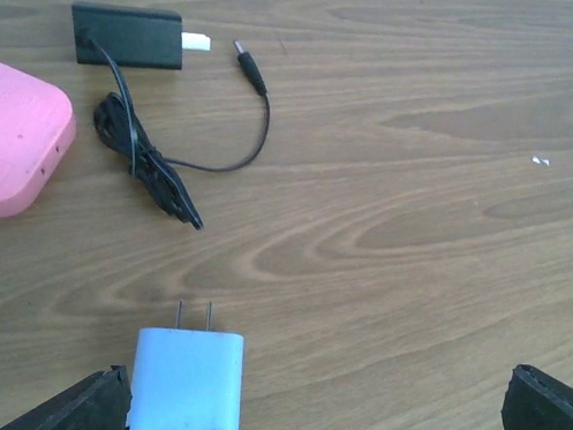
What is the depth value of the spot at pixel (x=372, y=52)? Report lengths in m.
0.314 meters

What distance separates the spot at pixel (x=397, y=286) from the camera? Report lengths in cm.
24.4 centimeters

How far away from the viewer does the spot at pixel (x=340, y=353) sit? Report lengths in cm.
21.9 centimeters

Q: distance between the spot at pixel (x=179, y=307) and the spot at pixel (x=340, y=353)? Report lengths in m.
0.081 meters

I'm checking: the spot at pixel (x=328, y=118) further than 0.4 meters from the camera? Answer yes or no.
No

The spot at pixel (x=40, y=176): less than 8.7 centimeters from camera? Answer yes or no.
No

